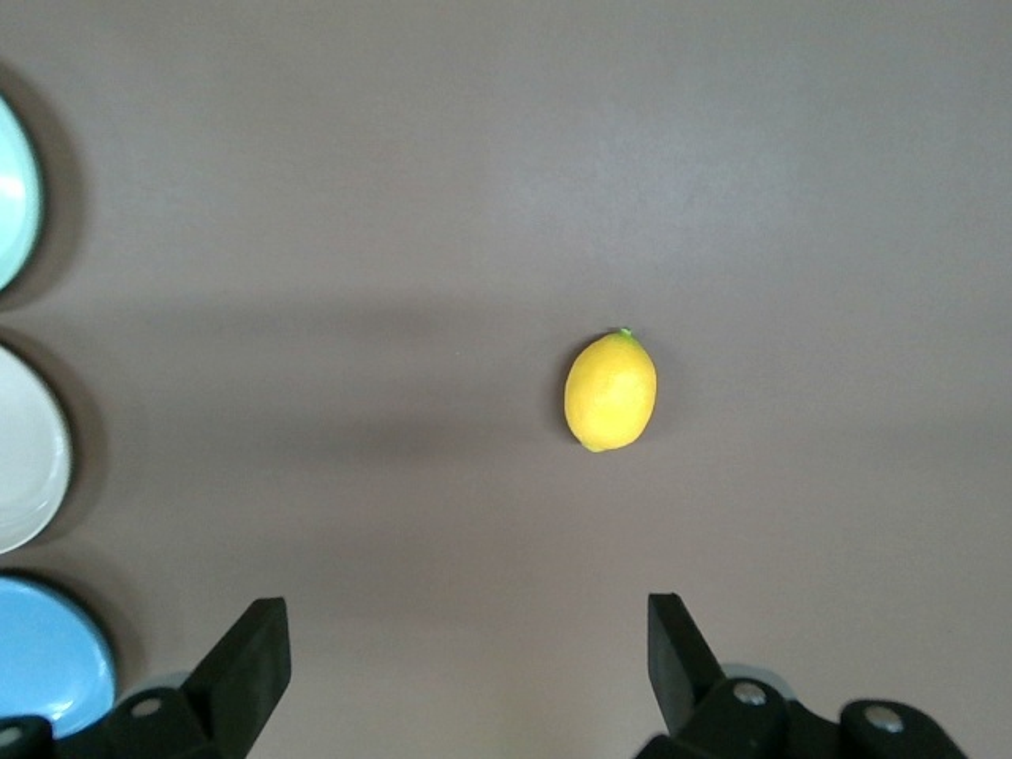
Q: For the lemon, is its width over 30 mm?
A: yes
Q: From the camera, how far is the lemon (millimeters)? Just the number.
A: 430
